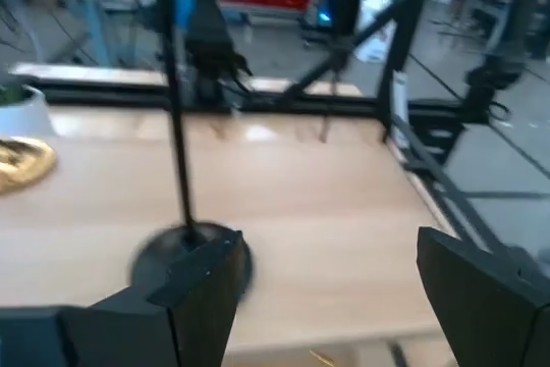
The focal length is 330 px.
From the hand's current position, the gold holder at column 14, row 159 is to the left.
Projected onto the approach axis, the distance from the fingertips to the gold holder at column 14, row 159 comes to 12.9 cm.
